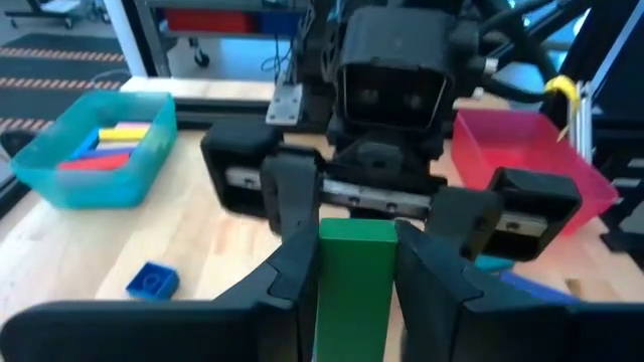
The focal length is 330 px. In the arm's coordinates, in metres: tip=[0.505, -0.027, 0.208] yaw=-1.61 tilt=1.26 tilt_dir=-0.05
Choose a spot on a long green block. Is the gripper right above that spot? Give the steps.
Long green block: pixel (354, 277)
Spot straight below the gripper: (354, 241)
Gap right in the image: about -0.001 m
Gap up in the image: about -0.014 m
Image right, in the arm's axes = (cos(yaw), sin(yaw)) = (cos(-1.61), sin(-1.61)) = (-0.039, -0.999)
Image up, in the arm's axes = (-sin(yaw), cos(yaw)) = (0.999, -0.039)
Move = gap right * image right + gap up * image up = -0.001 * (-0.039, -0.999) + (-0.014) * (0.999, -0.039) = (-0.014, 0.002) m
Goal = tip + move = (0.505, -0.027) + (-0.014, 0.002) = (0.491, -0.025) m
Length of the move = sqrt((-0.014)^2 + 0.002^2) = 0.014 m
Lined up (within 0.02 m)? 0.014 < 0.02, so yes
